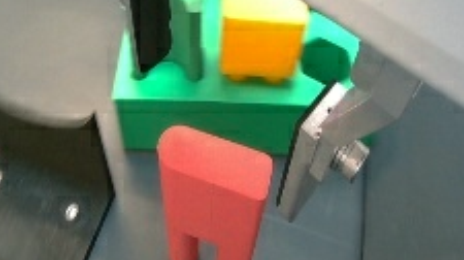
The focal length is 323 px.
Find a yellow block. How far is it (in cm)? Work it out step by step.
Pixel: (262, 29)
Edge pixels: (220, 24), (307, 27)
Size in pixels = √((307 − 220)² + (27 − 24)²) = 87 px
Actual size ≈ 6.3 cm
Distance = focal length × actual size / size in pixels = 323 × 6.3 / 87 = 23.4 cm
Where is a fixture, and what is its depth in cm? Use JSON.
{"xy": [25, 205], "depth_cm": 26.8}
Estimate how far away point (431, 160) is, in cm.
24.5
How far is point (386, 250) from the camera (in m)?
0.238
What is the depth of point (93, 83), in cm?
34.6
